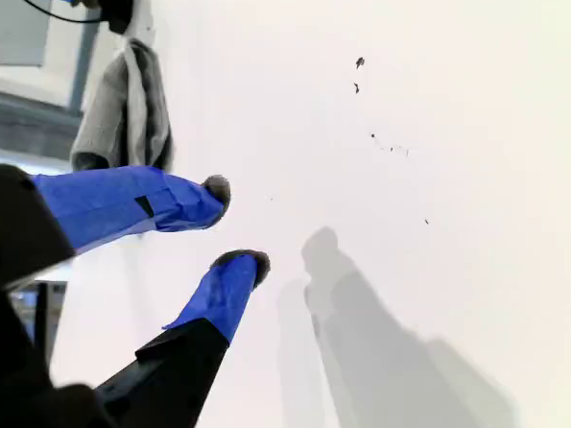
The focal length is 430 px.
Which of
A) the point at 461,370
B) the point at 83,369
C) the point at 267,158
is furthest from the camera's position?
the point at 83,369

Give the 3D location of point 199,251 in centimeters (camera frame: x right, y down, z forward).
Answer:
(-5.1, 2.2, 25.3)

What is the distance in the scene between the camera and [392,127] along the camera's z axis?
0.138m

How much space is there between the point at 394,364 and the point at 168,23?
0.384 metres

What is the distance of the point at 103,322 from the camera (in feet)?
1.439

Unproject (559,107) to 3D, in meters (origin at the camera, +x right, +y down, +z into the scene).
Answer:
(0.060, -0.023, 0.095)

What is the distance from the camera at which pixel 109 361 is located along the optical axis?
0.390 m

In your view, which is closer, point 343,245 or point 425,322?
point 425,322

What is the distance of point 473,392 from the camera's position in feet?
0.334

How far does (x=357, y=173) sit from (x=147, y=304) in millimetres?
232

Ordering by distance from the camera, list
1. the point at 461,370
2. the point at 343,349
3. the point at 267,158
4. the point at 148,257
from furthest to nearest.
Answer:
the point at 148,257
the point at 267,158
the point at 343,349
the point at 461,370

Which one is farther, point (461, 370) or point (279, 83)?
point (279, 83)

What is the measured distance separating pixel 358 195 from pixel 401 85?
0.122ft

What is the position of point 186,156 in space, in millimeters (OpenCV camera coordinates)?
(-68, -39, 300)

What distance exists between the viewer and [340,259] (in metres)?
0.149

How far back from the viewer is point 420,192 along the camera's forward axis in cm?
12.4

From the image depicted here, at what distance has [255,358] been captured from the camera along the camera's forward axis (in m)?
0.185

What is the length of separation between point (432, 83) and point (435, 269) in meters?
0.054

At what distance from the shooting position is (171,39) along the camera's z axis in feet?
1.279

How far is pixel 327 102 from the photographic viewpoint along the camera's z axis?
16.9 centimetres

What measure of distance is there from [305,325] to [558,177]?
97 millimetres
